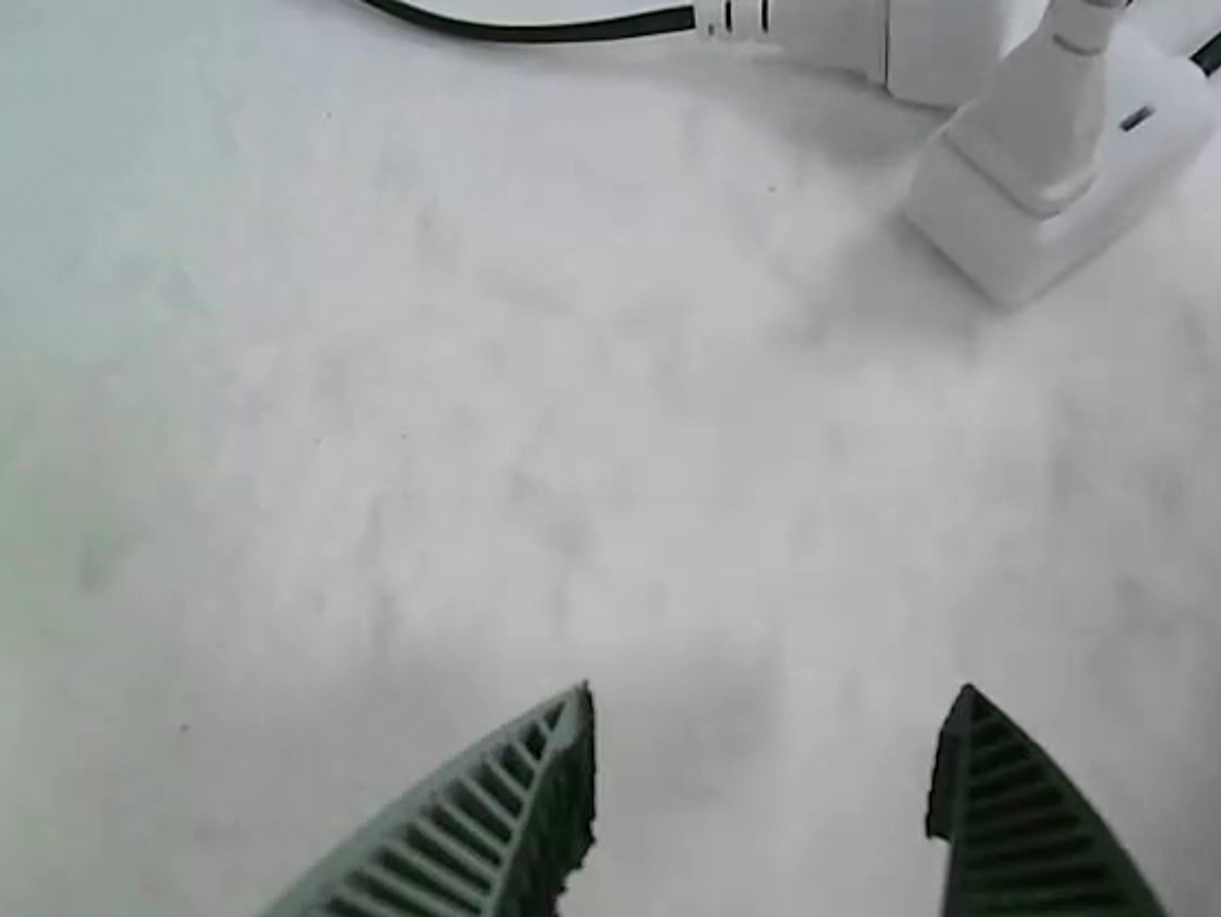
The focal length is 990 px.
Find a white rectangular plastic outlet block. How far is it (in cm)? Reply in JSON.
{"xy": [1014, 253], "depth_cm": 16.7}
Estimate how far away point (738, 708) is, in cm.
15.9
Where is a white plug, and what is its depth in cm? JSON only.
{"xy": [1087, 122], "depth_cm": 14.7}
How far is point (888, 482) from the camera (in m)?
0.171
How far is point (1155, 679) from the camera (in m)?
0.156
